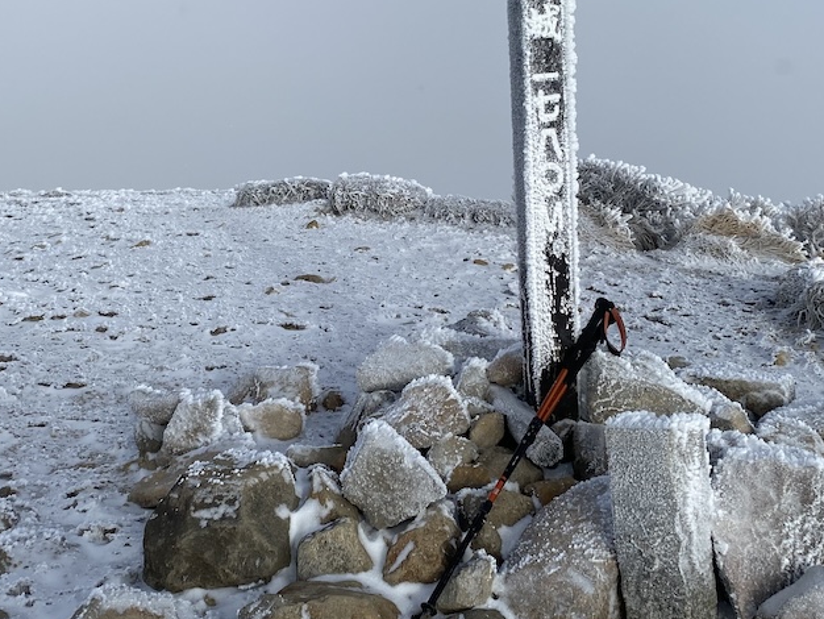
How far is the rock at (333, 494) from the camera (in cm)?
427.0
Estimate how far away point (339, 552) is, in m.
4.016
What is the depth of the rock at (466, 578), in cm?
386.1
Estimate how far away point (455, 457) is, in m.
4.547
